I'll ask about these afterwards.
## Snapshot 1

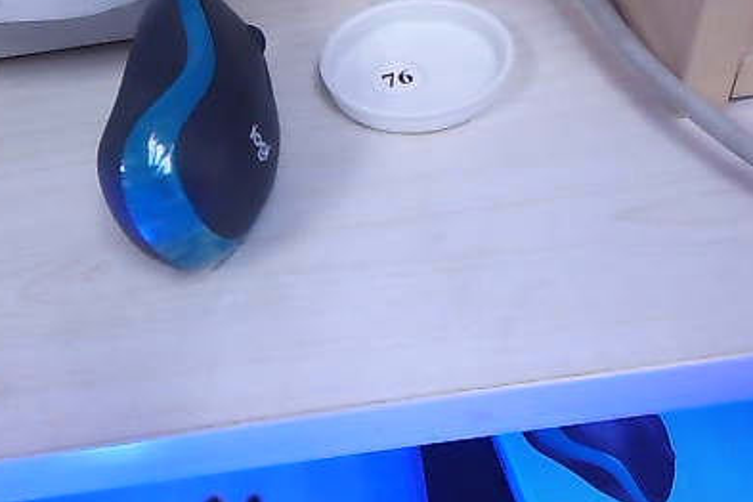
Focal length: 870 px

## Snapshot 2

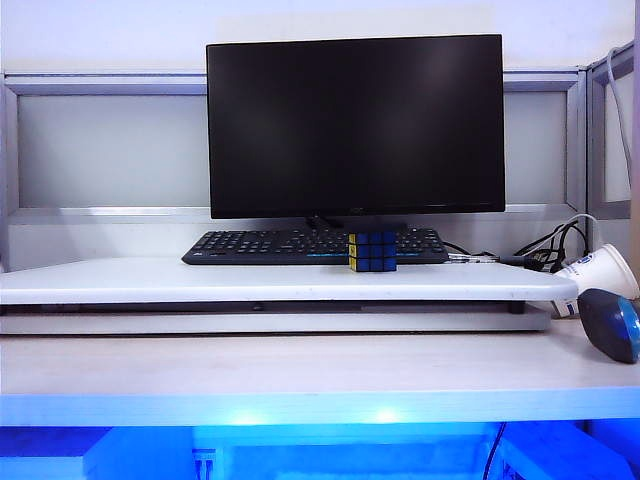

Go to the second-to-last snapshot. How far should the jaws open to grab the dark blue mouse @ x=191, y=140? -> about 4.8 cm
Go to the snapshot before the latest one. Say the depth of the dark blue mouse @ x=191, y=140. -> about 22.9 cm
